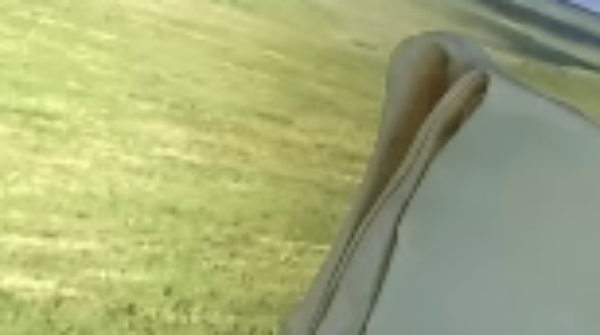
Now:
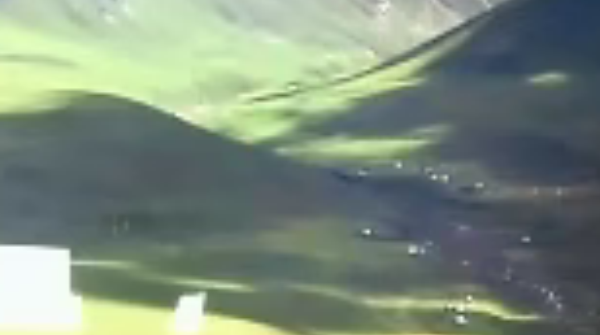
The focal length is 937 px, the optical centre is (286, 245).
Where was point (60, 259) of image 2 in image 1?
out of view
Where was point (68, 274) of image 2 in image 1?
out of view
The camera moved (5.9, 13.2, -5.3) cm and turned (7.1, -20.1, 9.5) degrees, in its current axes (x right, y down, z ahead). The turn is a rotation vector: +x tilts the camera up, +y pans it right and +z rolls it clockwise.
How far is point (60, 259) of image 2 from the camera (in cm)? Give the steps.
In image 1: out of view, so can't triangulate
Depth ~ 42.1 cm
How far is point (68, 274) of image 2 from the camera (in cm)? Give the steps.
In image 1: out of view, so can't triangulate
Depth ~ 42.3 cm
